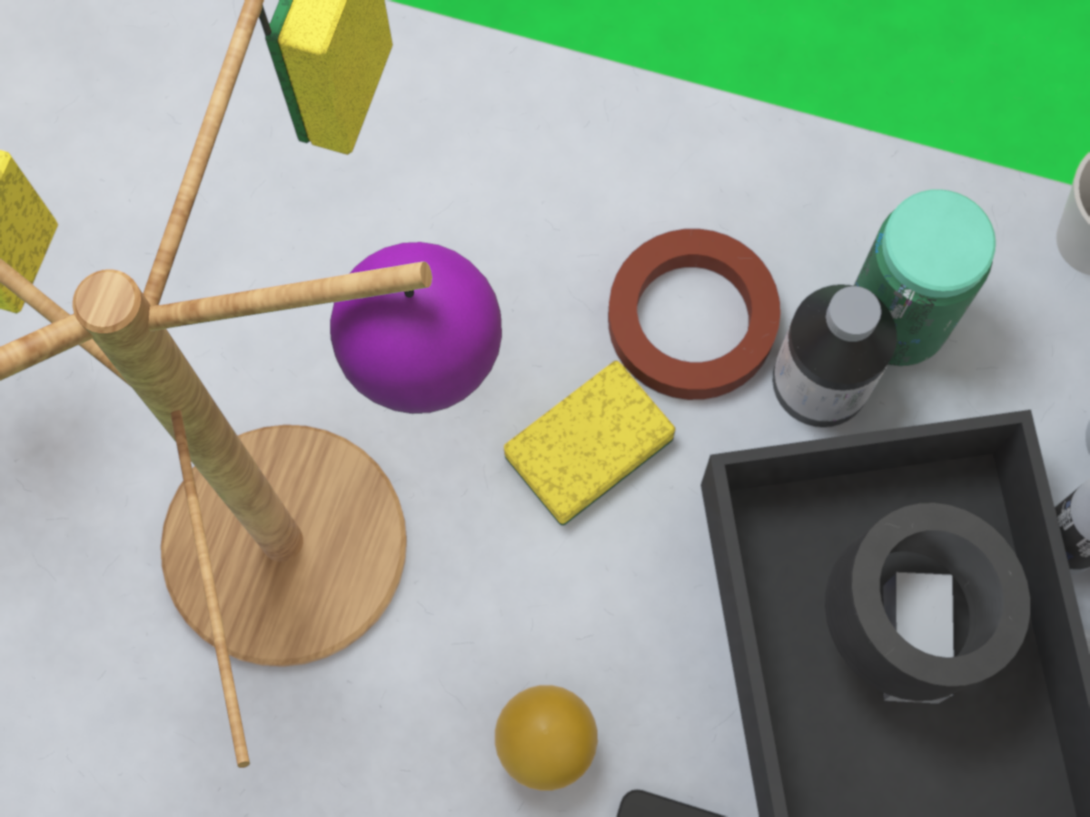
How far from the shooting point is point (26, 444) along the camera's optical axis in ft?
3.63

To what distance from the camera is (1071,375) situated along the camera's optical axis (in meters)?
1.11

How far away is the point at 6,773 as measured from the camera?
1044 millimetres

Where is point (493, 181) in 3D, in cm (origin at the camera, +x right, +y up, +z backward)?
(-3.6, 15.8, -116.0)

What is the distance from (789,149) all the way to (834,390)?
0.22m

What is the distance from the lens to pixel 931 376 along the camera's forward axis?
43.90 inches

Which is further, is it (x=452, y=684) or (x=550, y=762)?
(x=452, y=684)

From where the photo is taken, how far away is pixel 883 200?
1153 millimetres

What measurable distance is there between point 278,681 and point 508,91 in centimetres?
43.9

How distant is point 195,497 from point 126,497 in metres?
0.39

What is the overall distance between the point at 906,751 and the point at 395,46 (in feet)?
1.95

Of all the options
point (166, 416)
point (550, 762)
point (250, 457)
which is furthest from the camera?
point (550, 762)

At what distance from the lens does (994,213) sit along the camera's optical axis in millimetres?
1149

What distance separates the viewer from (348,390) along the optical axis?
111.6cm

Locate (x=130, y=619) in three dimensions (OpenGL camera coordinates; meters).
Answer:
(-0.266, -0.135, -1.072)

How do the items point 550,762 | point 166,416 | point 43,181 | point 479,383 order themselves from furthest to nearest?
point 43,181
point 550,762
point 166,416
point 479,383

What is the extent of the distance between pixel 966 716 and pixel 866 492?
0.15 m

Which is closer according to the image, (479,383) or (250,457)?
(479,383)

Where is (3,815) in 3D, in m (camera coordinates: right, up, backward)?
(-0.336, -0.252, -1.037)

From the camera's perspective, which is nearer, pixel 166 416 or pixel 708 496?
pixel 166 416

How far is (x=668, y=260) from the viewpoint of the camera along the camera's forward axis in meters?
1.12

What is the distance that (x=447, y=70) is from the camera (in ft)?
3.89

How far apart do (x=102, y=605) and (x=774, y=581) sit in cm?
43.2
